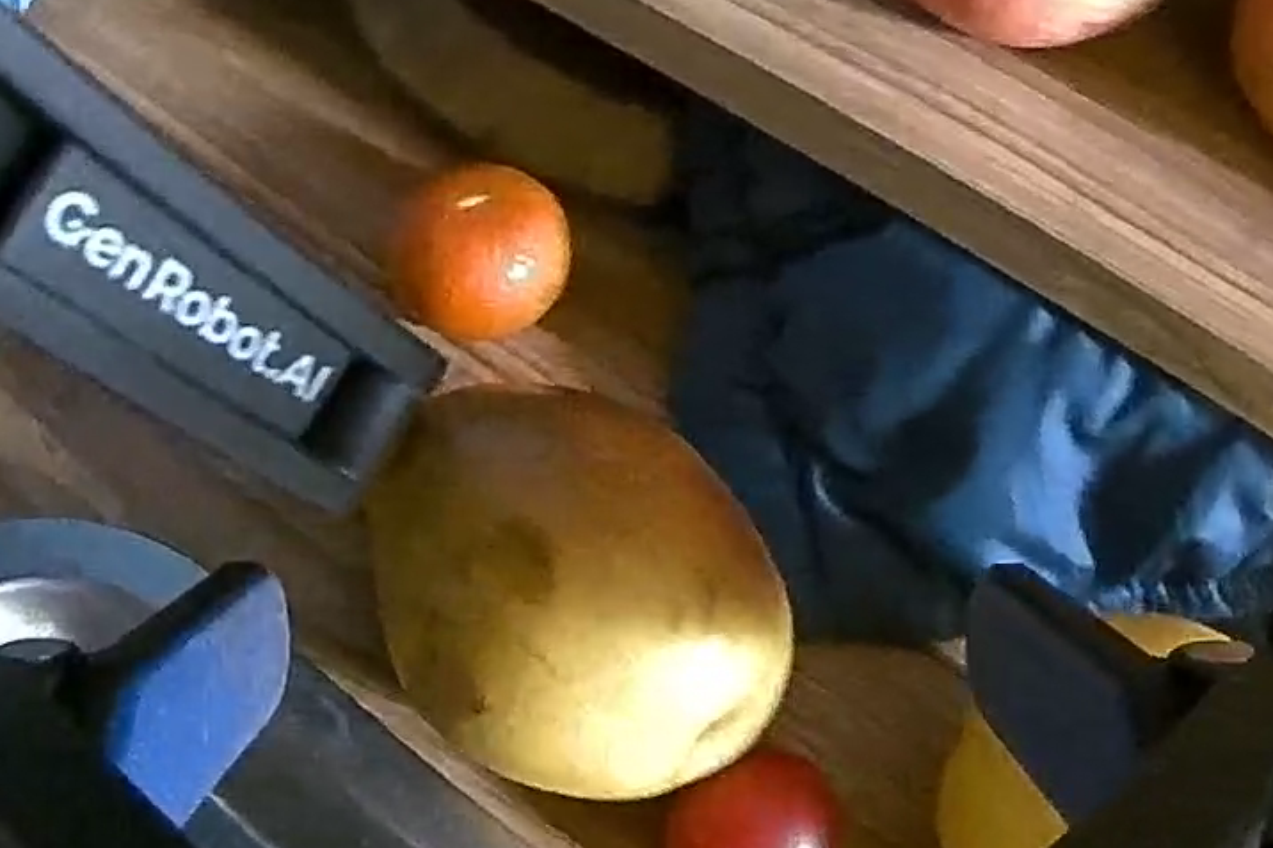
If someone assumed the cherry tomato at (754,838) was exactly as large as the mango at (576,587), would they underestimate or overestimate the size of the cherry tomato at (754,838)?
1: underestimate
2: overestimate
-> 2
Which would be more likely to stick out past the edges of a small coaster if placed on it, the cherry tomato at (754,838) or the mango at (576,587)?
1: the mango
2: the cherry tomato
-> 1
